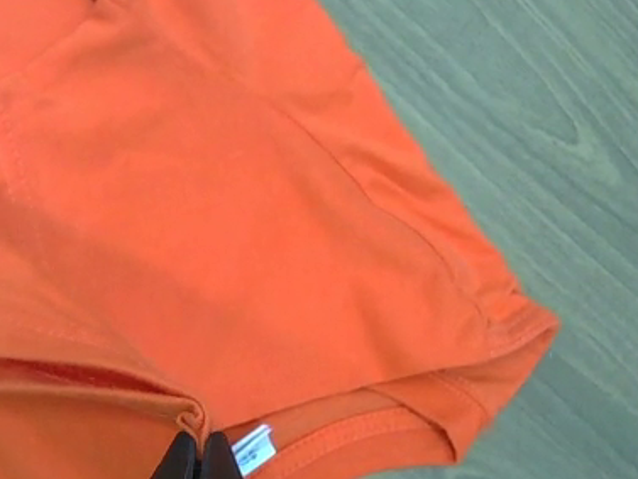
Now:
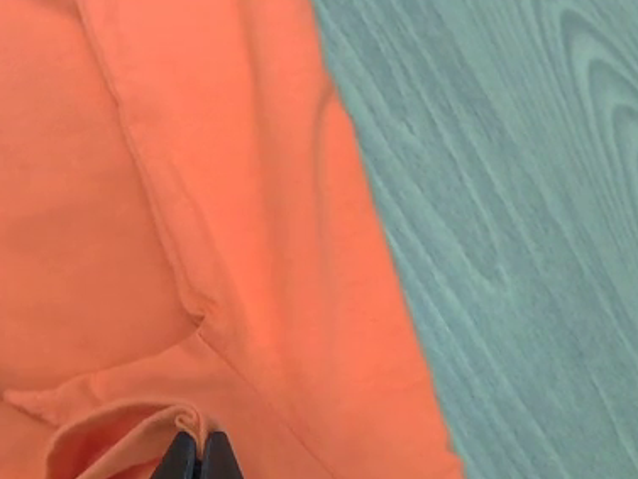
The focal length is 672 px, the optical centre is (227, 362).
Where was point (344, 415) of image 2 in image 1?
[252, 44]
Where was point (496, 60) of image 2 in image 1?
out of view
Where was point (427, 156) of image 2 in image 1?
out of view
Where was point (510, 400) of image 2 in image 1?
[388, 9]
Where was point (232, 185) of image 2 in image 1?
out of view
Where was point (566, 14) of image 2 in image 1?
out of view
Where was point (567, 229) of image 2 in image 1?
out of view
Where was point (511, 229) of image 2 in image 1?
out of view
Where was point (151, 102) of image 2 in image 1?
out of view
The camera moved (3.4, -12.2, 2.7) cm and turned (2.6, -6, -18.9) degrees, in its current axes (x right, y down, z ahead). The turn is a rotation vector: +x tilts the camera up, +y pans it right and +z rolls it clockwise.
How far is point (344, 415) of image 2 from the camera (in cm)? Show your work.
Same point in image 1: (252, 44)
Lens distortion: small
With the camera's turn undone = (252, 44) rotated by (-2.6, 6, 18.9) degrees = (418, 111)
Disparity in y = 111 - 415 = -304 px
Pixels from centre = 111 - 362 = -251 px
Depth = (focal length * move down - pixels from centre * move ahead) / disparity = (672 * (-12.2) - (-251) * 2.7) / (-304) = (-8198.4 - (-677.7)) / (-304) = -7520.7 / (-304) = 24.7 cm
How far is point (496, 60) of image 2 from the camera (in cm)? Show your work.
Same point in image 1: out of view, so can't triangulate
Estimated depth: about 25.1 cm
